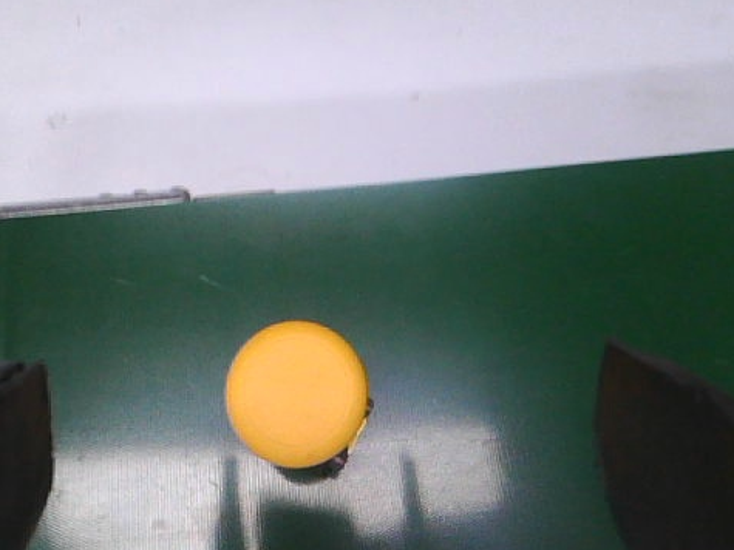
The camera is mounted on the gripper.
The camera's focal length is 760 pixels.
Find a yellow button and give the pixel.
x=297, y=394
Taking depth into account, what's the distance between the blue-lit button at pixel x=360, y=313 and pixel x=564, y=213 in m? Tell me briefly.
There isn't a blue-lit button in this view.
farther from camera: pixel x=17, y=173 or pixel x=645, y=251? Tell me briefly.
Looks like pixel x=17, y=173.
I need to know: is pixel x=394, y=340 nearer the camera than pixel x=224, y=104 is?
Yes
